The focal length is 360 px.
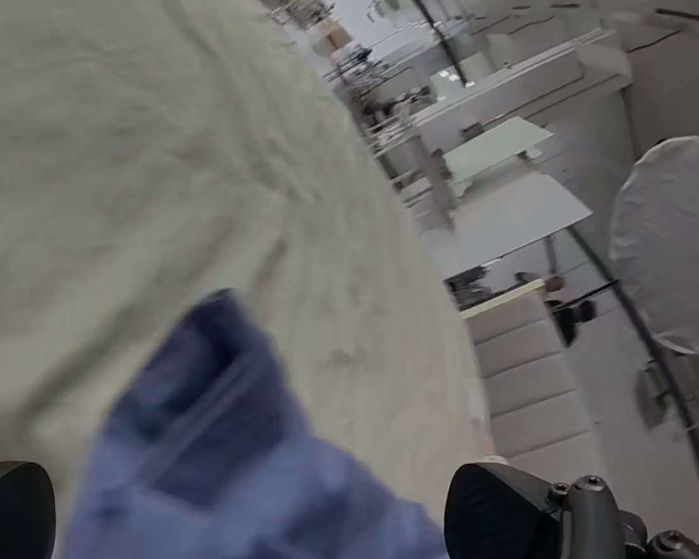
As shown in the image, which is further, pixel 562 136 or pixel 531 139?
pixel 562 136

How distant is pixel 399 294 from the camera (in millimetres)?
521

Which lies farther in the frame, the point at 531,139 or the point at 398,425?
the point at 531,139

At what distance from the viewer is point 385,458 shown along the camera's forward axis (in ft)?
0.906

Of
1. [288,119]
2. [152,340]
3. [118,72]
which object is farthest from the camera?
[288,119]

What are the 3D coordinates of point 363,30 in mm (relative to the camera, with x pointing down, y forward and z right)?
(-4602, 5868, 524)

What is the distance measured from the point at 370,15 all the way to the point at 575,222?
5440mm

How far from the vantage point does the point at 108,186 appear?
0.396ft

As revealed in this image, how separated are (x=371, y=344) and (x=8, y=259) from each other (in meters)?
0.294

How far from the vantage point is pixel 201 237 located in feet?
0.543

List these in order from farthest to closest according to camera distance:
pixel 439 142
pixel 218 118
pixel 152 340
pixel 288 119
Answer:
1. pixel 439 142
2. pixel 288 119
3. pixel 218 118
4. pixel 152 340

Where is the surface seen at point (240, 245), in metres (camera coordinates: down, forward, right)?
(-0.019, 0.195, -0.060)

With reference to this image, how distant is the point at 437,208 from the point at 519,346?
121.19 inches

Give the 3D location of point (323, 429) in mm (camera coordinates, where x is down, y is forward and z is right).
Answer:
(89, 205, -12)

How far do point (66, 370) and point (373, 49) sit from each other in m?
7.462

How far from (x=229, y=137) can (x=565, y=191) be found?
3707 mm

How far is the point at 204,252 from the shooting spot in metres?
0.163

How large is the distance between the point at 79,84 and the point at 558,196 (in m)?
3.762

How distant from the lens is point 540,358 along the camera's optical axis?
1.202 metres

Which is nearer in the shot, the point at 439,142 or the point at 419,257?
the point at 419,257

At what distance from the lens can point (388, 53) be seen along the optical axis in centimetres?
616.6

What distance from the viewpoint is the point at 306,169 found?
0.362 metres

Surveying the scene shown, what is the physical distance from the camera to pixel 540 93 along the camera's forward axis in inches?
206.62
